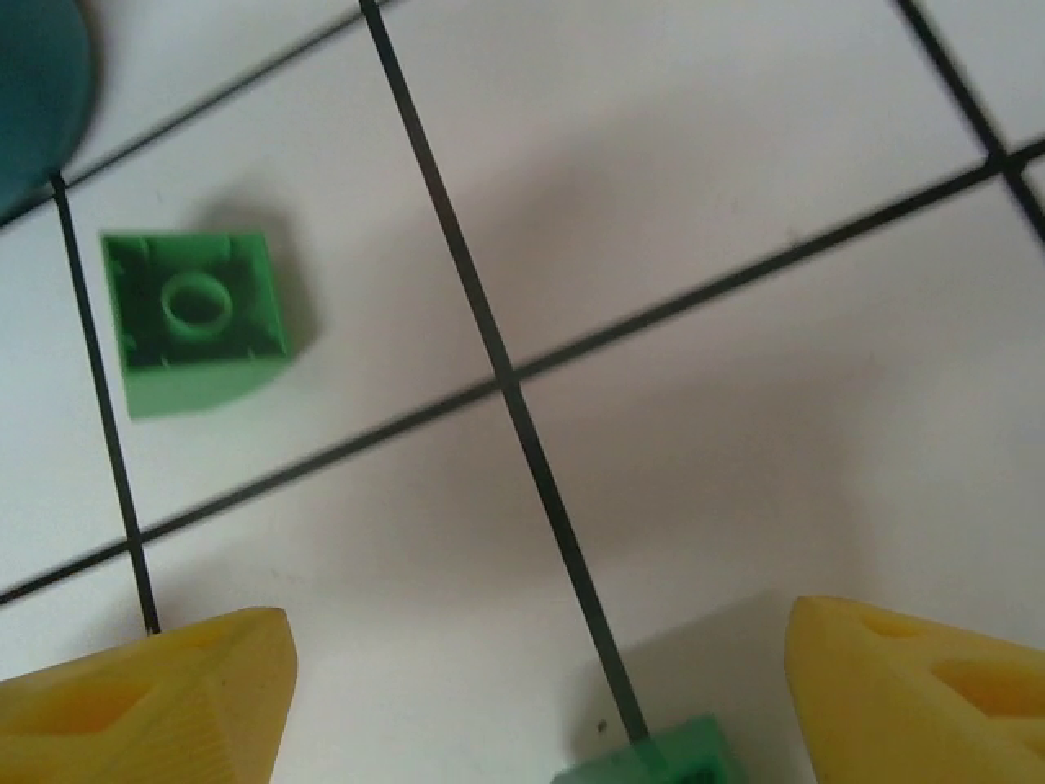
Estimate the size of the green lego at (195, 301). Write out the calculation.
Real span ≈ 3.8 cm
Endpoints: (185, 234), (212, 405)
Span in pixels = √((212 − 185)² + (405 − 234)²) = 173 px
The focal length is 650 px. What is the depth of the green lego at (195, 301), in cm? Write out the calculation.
Depth = focal length × real span ÷ span in pixels = 650 × 3.8 ÷ 173 = 14.3 cm
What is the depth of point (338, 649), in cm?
13.6
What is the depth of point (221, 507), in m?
0.148
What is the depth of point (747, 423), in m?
0.120
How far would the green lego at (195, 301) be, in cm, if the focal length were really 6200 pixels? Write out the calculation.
Depth = focal length × real span ÷ span in pixels = 6200 × 3.8 ÷ 173 = 136.2 cm
